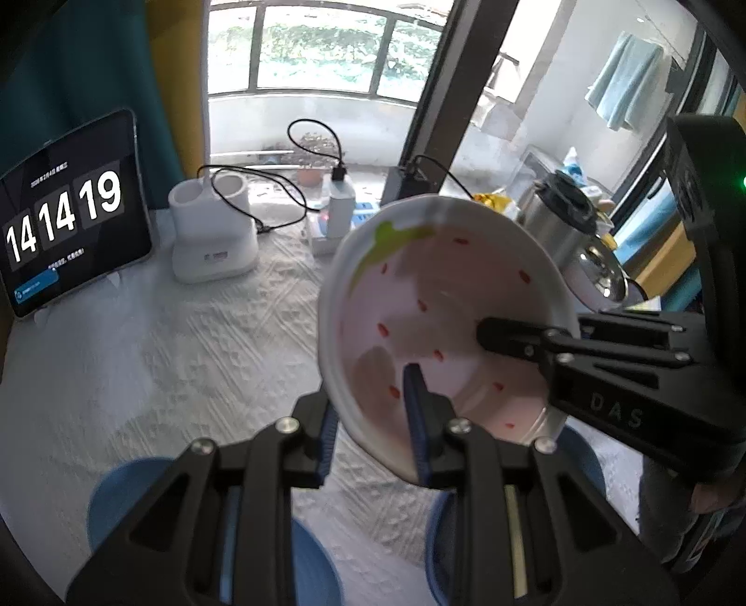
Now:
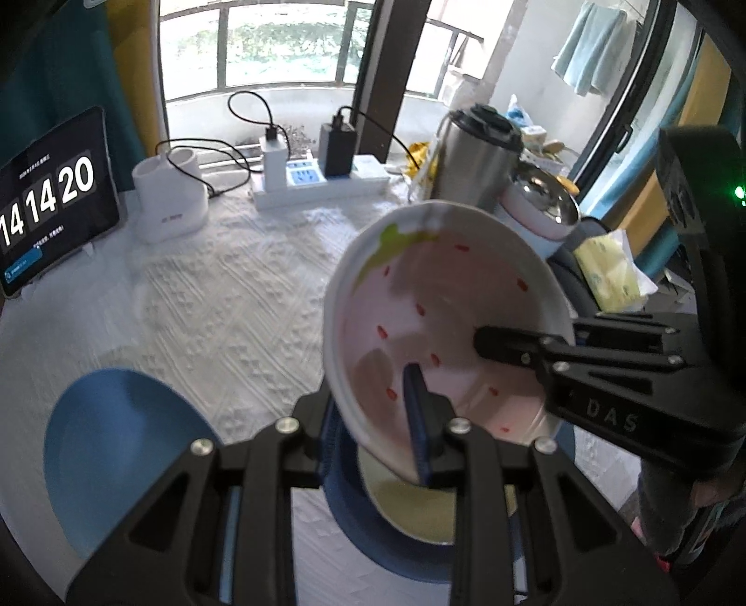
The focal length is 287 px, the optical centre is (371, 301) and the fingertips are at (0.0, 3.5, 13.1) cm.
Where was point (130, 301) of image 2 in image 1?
[171, 355]
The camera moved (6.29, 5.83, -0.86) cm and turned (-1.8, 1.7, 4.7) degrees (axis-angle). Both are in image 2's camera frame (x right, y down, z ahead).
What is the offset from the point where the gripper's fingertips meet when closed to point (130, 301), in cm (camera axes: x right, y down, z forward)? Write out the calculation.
Same point in image 1: (171, 355)
Lens distortion: too large to triangulate
Depth ≈ 21.8 cm
Right of the camera ≈ -24.8 cm
Down from the camera ≈ 0.1 cm
From the fingertips = (right, down, depth) - fingertips = (-24.8, 0.1, 21.8) - (0.0, 3.5, 13.1) = (-24.8, -3.4, 8.7) cm
Between the fingers? no
